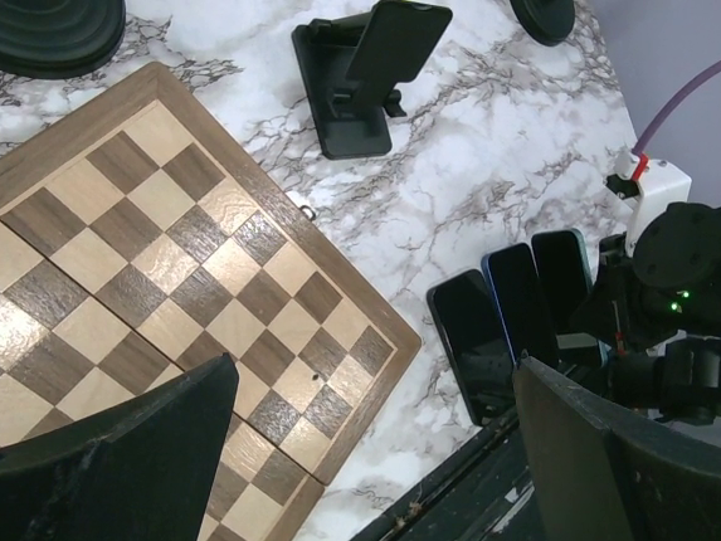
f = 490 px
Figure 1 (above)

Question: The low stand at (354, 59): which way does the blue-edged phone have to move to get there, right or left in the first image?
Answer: left

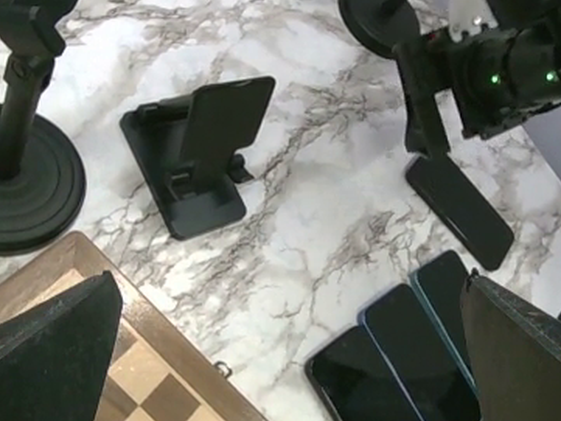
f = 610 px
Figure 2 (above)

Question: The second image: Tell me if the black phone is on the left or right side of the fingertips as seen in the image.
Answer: right

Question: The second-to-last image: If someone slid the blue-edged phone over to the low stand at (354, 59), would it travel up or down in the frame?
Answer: up

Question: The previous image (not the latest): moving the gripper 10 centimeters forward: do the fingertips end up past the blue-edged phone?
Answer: no

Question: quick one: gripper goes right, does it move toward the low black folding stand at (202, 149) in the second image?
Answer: no

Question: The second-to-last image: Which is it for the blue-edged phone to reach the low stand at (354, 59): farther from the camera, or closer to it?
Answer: closer

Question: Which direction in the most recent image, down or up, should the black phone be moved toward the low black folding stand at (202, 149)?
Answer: up

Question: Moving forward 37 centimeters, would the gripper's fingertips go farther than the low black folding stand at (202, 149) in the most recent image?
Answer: yes

